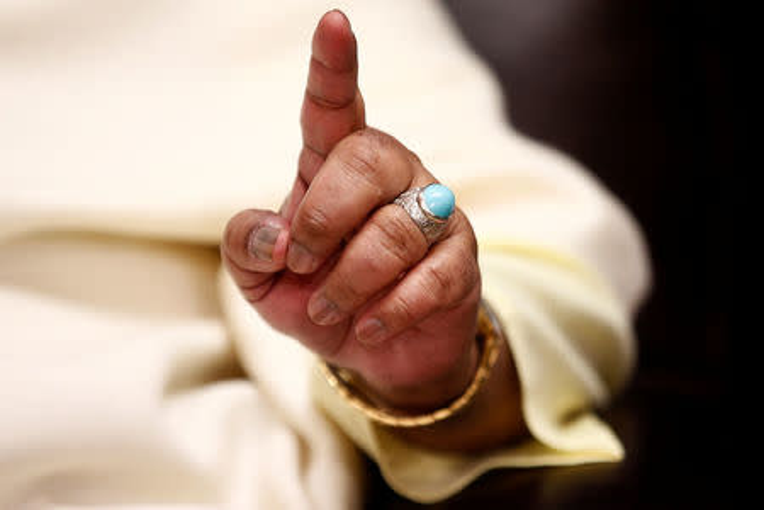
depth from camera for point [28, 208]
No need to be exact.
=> 56 cm.
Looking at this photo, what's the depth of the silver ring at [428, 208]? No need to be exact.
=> 44 cm.
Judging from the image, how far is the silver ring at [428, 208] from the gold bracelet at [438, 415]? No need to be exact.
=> 13 cm.
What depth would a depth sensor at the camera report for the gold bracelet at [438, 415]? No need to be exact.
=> 54 cm.
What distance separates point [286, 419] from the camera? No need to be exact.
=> 58 cm.
